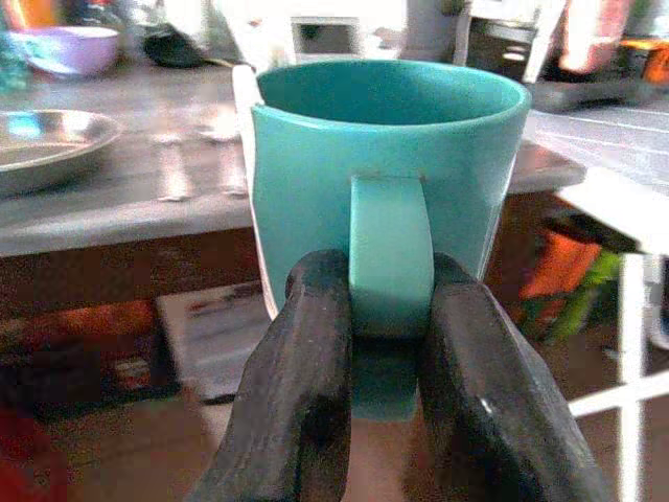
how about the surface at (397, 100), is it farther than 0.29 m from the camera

No

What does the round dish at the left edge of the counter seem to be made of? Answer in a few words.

Shiny metal

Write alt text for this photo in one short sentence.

A robot gripper holds a teal mug by its handle in front of a cluttered counter.

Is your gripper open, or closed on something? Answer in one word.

Closed

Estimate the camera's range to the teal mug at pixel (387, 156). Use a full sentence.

Measured from the camera, the teal mug at pixel (387, 156) is 0.084 m away.

